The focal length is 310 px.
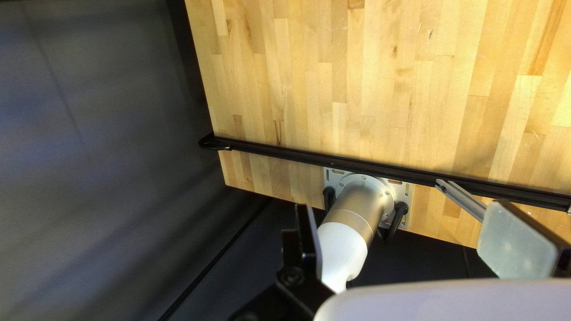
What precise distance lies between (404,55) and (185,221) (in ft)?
2.823

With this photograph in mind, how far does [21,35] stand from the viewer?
0.643 metres

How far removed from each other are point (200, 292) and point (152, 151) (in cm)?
52.7

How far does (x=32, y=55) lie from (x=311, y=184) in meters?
0.683

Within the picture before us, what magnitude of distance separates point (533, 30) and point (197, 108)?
2.950 feet

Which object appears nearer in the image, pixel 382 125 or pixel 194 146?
pixel 382 125

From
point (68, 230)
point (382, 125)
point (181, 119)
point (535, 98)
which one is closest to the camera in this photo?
point (535, 98)

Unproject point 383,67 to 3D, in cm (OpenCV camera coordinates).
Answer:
(17.7, -17.7, 55.7)

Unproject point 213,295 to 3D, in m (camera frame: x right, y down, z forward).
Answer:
(-0.244, 0.450, 1.090)

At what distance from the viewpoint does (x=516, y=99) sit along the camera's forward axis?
0.484 m

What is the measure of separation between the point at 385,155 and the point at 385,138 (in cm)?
4.1

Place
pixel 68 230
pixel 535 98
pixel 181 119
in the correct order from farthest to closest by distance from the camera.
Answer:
pixel 181 119
pixel 68 230
pixel 535 98

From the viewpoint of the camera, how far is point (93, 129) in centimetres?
78.6

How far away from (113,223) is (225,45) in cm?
56.9

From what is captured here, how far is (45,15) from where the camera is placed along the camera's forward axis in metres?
0.672

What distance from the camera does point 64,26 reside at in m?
0.705

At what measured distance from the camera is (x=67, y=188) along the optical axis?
0.754 metres

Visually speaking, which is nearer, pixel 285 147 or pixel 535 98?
pixel 535 98

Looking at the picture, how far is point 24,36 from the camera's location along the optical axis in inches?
25.51

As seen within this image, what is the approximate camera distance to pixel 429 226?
69.5 centimetres

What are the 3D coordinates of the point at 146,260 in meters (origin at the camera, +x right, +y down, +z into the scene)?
(-0.426, 0.291, 0.968)

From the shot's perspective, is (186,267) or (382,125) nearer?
(382,125)

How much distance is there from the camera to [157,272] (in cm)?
100.6
